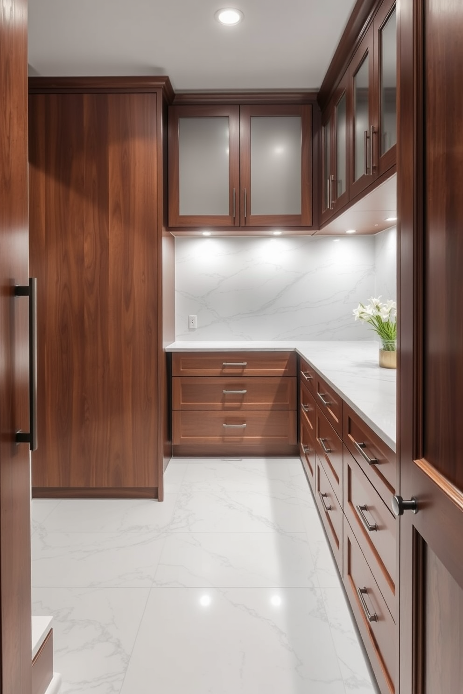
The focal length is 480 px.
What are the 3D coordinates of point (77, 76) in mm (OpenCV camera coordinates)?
(-905, -1591, 2805)

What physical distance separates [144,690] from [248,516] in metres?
1.23

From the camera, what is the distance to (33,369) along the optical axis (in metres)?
1.03

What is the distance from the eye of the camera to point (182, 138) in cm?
329

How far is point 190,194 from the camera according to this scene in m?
3.32

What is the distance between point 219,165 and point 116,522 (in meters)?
2.38

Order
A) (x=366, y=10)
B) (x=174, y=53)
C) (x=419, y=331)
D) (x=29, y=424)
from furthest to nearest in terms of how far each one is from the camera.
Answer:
(x=174, y=53), (x=366, y=10), (x=29, y=424), (x=419, y=331)

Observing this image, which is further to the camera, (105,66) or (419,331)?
(105,66)

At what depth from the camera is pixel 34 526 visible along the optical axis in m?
2.58

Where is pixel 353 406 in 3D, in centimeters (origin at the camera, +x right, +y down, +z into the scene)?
(43, 21, 167)

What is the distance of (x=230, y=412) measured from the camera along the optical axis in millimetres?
3471

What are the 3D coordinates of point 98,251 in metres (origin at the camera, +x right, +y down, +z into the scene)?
(-0.80, -0.57, 2.86)

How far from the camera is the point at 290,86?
3.12m

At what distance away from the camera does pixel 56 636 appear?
66.6 inches

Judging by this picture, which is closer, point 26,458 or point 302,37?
point 26,458

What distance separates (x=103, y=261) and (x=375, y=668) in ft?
7.81

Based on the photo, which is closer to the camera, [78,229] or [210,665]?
[210,665]

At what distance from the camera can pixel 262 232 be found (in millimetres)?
3518

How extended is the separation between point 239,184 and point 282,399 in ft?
5.09

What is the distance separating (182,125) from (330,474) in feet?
8.22

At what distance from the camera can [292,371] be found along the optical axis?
3.45 meters

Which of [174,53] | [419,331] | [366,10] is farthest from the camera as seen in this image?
[174,53]

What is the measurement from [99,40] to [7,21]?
6.01ft
